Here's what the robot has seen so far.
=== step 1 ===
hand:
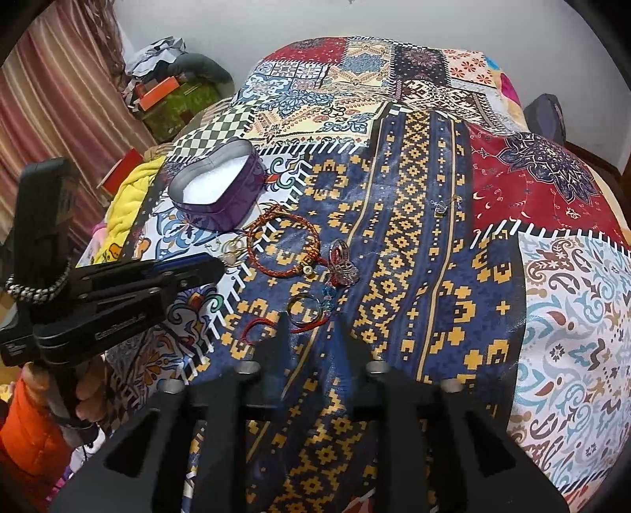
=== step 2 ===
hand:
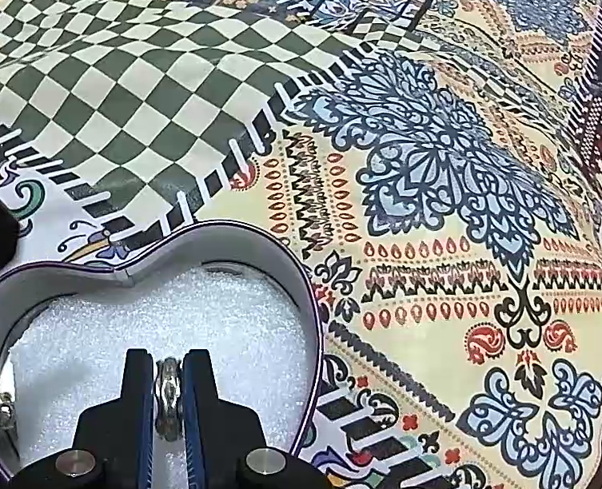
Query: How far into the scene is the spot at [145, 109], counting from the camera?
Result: Estimated at 192 millimetres.
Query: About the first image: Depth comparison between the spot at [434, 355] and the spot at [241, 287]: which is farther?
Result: The spot at [241, 287] is the more distant one.
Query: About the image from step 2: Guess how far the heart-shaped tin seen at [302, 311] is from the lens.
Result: Roughly 137 millimetres from the viewpoint.
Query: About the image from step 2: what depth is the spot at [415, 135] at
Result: About 198 millimetres.
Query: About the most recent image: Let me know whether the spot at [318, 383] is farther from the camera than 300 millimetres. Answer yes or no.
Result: no
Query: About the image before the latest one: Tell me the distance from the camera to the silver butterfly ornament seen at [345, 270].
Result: Its depth is about 159 millimetres.
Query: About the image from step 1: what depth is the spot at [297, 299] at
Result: Close to 155 millimetres.
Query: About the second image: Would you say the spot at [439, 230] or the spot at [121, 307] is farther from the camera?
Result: The spot at [439, 230] lies farther out.
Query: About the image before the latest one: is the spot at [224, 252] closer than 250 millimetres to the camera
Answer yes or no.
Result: yes
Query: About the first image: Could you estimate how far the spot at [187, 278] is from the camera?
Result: Approximately 149 millimetres.
